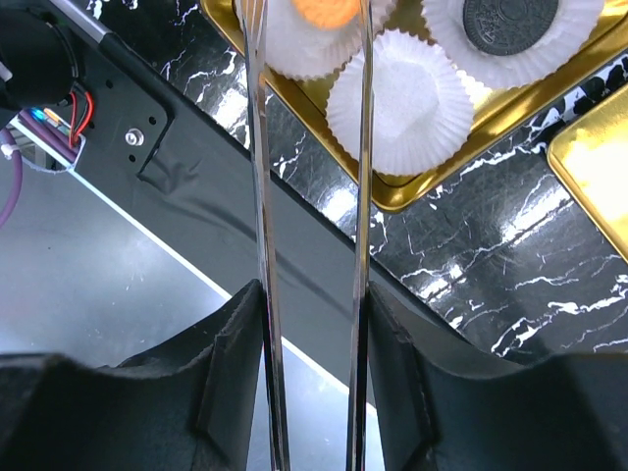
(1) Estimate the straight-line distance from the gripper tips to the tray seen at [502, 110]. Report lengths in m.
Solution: Around 0.170 m
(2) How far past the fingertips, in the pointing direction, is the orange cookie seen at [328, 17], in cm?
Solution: Around 16.3 cm
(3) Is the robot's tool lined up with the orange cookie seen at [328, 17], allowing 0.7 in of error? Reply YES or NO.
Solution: NO
